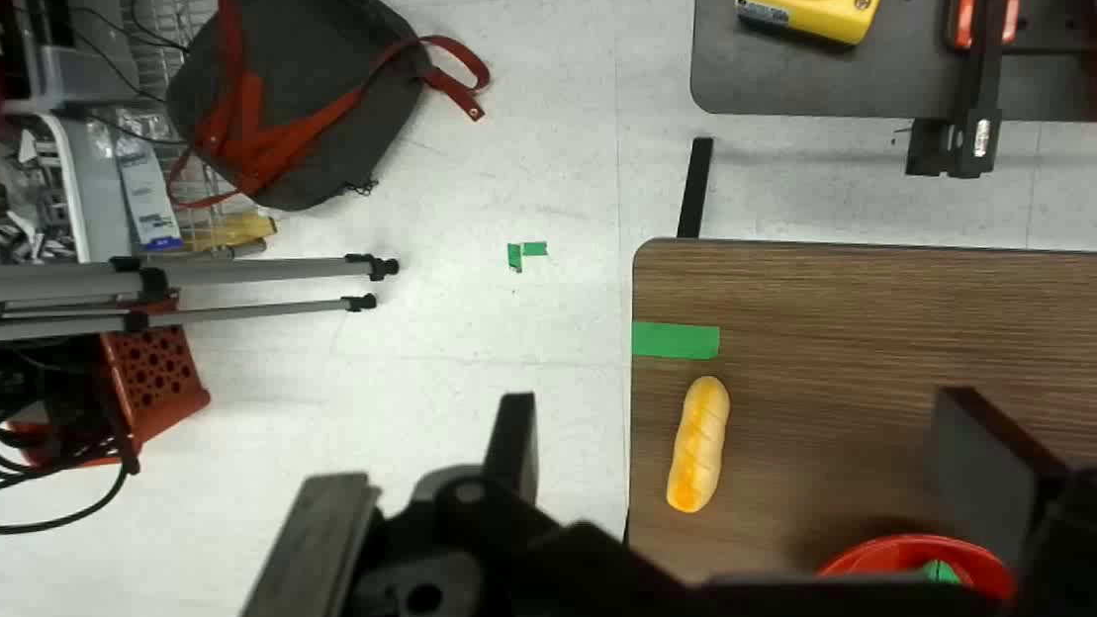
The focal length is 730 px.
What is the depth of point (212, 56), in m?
1.154
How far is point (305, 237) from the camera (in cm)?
136.2
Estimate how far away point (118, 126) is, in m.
1.235
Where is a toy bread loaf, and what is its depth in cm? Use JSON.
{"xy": [699, 443], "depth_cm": 48.7}
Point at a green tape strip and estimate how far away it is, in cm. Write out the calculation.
Location: (676, 341)
Opposite edges: (632, 338), (719, 344)
Size in the image = sqrt((719 - 632)**2 + (344 - 338)**2) = 87 px
Actual size ~ 6.1 cm
Distance = focal length * actual size / size in the image = 730 * 6.1 / 87 = 51.2 cm
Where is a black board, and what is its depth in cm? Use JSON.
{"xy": [814, 80], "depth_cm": 44.5}
